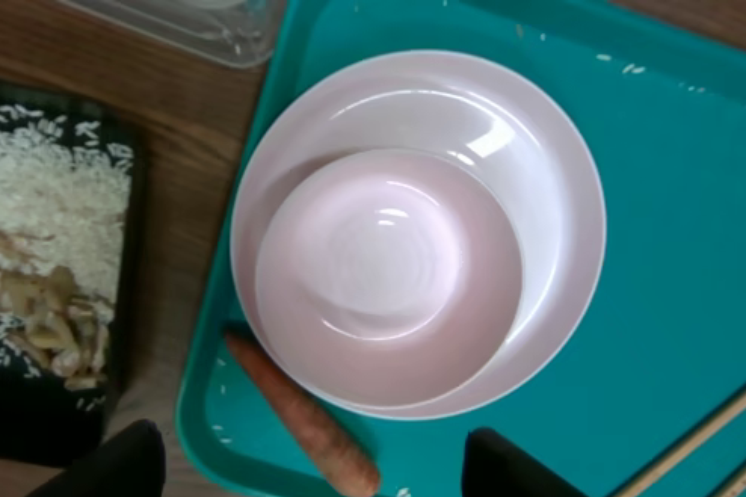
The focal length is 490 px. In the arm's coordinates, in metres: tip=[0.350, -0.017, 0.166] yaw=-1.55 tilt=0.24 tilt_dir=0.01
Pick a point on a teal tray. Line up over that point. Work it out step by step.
Teal tray: pixel (687, 121)
Where the gripper would land: (313, 267)
Error right in the image ~ 0.193 m
Error up in the image ~ 0.077 m
Image right, in the arm's axes = (cos(yaw), sin(yaw)) = (cos(-1.55), sin(-1.55)) = (0.021, -1.000)
Image up, in the arm's axes = (-sin(yaw), cos(yaw)) = (1.000, 0.021)
Move = error right * image right + error up * image up = 0.193 * (0.021, -1.000) + 0.077 * (1.000, 0.021) = (0.081, -0.191) m
New position = tip + move = (0.350, -0.017) + (0.081, -0.191) = (0.431, -0.208) m
Distance to move = sqrt(0.081**2 + (-0.191)**2) = 0.207 m
Lined up to begin with (within 0.02 m)? 0.207 >= 0.02, so no
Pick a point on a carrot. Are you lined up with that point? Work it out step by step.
Carrot: pixel (349, 470)
Where the gripper would land: (313, 267)
Error right in the image ~ 0.021 m
Error up in the image ~ -0.110 m
Image right, in the arm's axes = (cos(yaw), sin(yaw)) = (cos(-1.55), sin(-1.55)) = (0.021, -1.000)
Image up, in the arm's axes = (-sin(yaw), cos(yaw)) = (1.000, 0.021)
Move = error right * image right + error up * image up = 0.021 * (0.021, -1.000) + (-0.110) * (1.000, 0.021) = (-0.110, -0.023) m
New position = tip + move = (0.350, -0.017) + (-0.110, -0.023) = (0.240, -0.040) m
Distance to move = sqrt((-0.110)**2 + (-0.023)**2) = 0.112 m
Lined up (within 0.02 m)? 0.112 >= 0.02, so no
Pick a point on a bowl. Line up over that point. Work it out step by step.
Bowl: pixel (390, 284)
Where the gripper would land: (313, 267)
Error right in the image ~ 0.041 m
Error up in the image ~ -0.010 m
Image right, in the arm's axes = (cos(yaw), sin(yaw)) = (cos(-1.55), sin(-1.55)) = (0.021, -1.000)
Image up, in the arm's axes = (-sin(yaw), cos(yaw)) = (1.000, 0.021)
Move = error right * image right + error up * image up = 0.041 * (0.021, -1.000) + (-0.010) * (1.000, 0.021) = (-0.009, -0.041) m
New position = tip + move = (0.350, -0.017) + (-0.009, -0.041) = (0.341, -0.058) m
Distance to move = sqrt((-0.009)**2 + (-0.041)**2) = 0.042 m
Lined up to begin with (within 0.02 m)? 0.042 >= 0.02, so no
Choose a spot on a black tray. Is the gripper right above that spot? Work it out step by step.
Black tray: pixel (0, 414)
Where the gripper would land: (313, 267)
Error right in the image ~ -0.183 m
Error up in the image ~ -0.091 m
Image right, in the arm's axes = (cos(yaw), sin(yaw)) = (cos(-1.55), sin(-1.55)) = (0.021, -1.000)
Image up, in the arm's axes = (-sin(yaw), cos(yaw)) = (1.000, 0.021)
Move = error right * image right + error up * image up = -0.183 * (0.021, -1.000) + (-0.091) * (1.000, 0.021) = (-0.095, 0.181) m
New position = tip + move = (0.350, -0.017) + (-0.095, 0.181) = (0.255, 0.164) m
Distance to move = sqrt((-0.095)**2 + 0.181**2) = 0.204 m
Lined up (within 0.02 m)? 0.204 >= 0.02, so no
